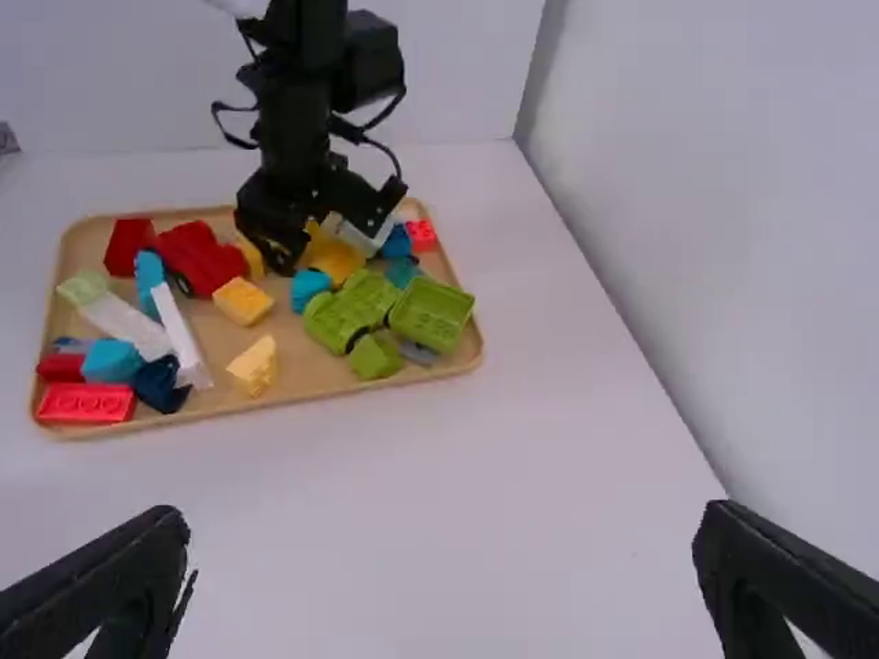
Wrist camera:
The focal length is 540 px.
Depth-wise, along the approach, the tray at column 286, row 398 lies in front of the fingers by 31.4 centimetres.
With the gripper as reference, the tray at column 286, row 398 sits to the left.
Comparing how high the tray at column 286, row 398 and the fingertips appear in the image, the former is higher.
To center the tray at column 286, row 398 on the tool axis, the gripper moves 13.3 centimetres left and 17.3 centimetres down.
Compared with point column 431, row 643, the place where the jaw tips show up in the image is higher.
